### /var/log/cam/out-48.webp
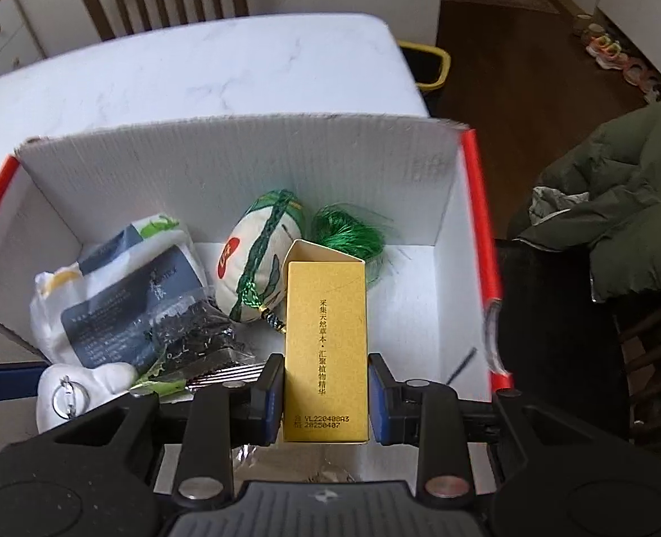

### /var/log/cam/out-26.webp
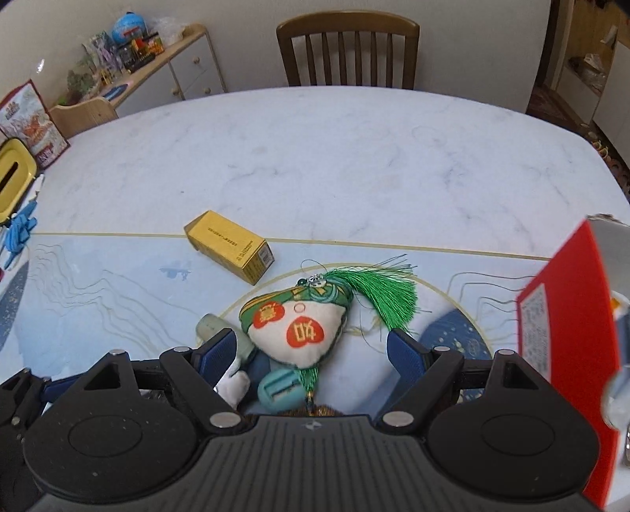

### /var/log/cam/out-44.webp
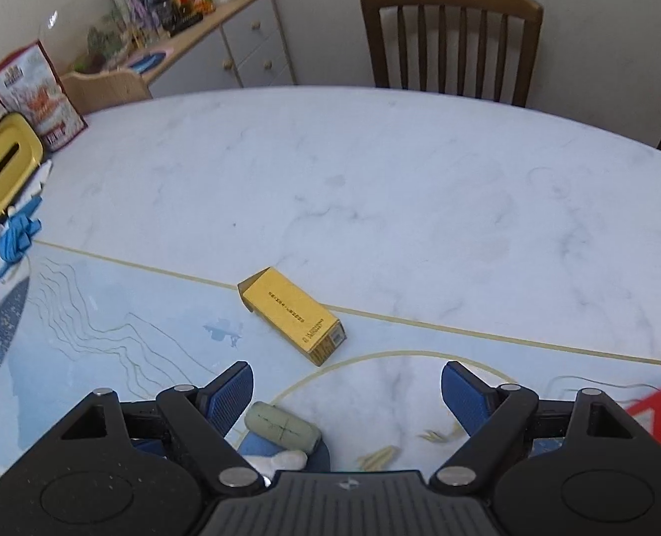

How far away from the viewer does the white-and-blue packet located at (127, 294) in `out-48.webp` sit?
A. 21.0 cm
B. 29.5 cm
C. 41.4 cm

A.

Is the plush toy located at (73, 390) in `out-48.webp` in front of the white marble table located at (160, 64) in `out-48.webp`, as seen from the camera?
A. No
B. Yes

B.

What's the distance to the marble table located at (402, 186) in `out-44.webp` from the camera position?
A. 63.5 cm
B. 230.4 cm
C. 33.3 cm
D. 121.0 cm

C.

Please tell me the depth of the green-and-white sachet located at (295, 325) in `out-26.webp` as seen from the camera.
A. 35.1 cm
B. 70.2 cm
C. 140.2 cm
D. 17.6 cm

D.

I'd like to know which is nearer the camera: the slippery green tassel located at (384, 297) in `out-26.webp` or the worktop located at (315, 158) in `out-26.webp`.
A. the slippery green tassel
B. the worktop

A.

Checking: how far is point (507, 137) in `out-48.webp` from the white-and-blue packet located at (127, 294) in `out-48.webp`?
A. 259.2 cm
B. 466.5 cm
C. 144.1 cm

C.

